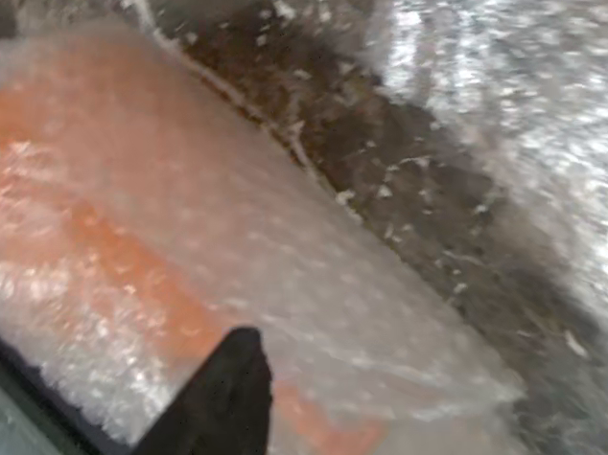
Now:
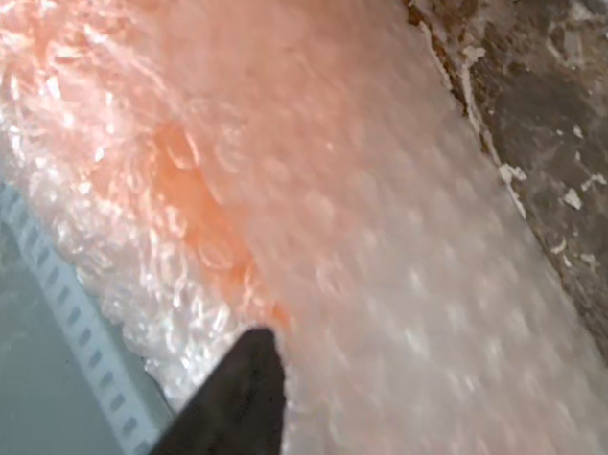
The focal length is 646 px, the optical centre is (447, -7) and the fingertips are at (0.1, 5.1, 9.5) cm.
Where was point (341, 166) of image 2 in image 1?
[193, 200]
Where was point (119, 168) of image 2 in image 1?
[51, 243]
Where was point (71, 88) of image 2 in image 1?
[13, 210]
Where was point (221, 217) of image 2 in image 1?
[124, 241]
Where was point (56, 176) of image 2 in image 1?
[6, 276]
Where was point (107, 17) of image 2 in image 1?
[29, 156]
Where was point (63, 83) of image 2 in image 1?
[7, 209]
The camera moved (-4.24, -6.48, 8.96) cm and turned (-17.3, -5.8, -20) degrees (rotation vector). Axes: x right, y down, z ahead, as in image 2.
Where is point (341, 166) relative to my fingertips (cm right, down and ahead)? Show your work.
Match in image 1: (193, 200)
Lens distortion: small
Corrected for the turn = (193, 200) rotated by (17.3, 5.8, 20) degrees = (252, -82)
Parallax in y = -82 - 166 = -248 px
Pixels from centre = -82 - (-7) = -75 px
Depth = (focal length * move down - pixels from centre * move ahead) / parallax = (646 * (-6.48) - (-75) * 8.96) / (-248) = (-4186.08 - (-672)) / (-248) = -3514.08 / (-248) = 14.2 cm
Right of the camera: about -2.3 cm
Down from the camera: about 3.6 cm
Offset = (right, down, depth) - fingertips = (-2.3, 3.6, 14.2) - (0.1, 5.1, 9.5) = (-2.4, -1.5, 4.7) cm
Would the fingertips close on that exact spot? no
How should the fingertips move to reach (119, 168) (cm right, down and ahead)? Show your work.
Match in image 1: (51, 243)
Lens distortion: small
Corrected for the turn = (51, 243) rotated by (17.3, 5.8, 20) degrees = (124, -91)
Parallax in y = -91 - 168 = -259 px
Pixels from centre = -91 - (-7) = -84 px
Depth = (focal length * move down - pixels from centre * move ahead) / parallax = (646 * (-6.48) - (-84) * 8.96) / (-259) = (-4186.08 - (-752.64)) / (-259) = -3433.44 / (-259) = 13.3 cm
Right of the camera: about -6.8 cm
Down from the camera: about 3.4 cm
Offset = (right, down, depth) - fingertips = (-6.8, 3.4, 13.3) - (0.1, 5.1, 9.5) = (-6.9, -1.7, 3.8) cm
Would the fingertips close on that exact spot? no
